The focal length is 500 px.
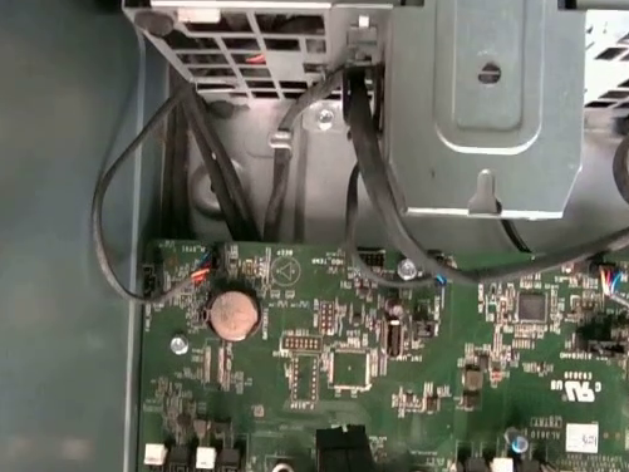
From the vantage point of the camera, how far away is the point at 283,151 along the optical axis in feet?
0.732

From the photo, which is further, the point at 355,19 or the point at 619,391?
the point at 619,391

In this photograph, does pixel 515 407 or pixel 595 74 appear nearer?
pixel 595 74

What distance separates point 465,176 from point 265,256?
0.105 m

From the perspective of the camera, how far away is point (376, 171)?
136mm

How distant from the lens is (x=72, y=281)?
159 millimetres

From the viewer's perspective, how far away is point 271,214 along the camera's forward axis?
0.729 feet

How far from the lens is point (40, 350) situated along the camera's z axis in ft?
0.469

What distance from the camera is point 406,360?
206mm

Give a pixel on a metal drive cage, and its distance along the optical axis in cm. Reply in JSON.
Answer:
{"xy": [487, 75], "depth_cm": 12.6}

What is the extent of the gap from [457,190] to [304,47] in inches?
2.82

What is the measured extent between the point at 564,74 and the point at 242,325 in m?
0.143

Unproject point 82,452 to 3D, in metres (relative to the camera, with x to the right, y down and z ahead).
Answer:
(-0.080, 0.074, 0.168)

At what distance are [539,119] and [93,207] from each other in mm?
141

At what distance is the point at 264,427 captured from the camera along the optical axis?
0.682 ft

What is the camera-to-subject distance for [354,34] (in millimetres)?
145

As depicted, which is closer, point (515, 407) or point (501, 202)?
point (501, 202)

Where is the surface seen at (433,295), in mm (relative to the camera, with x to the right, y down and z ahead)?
(49, 25, 206)
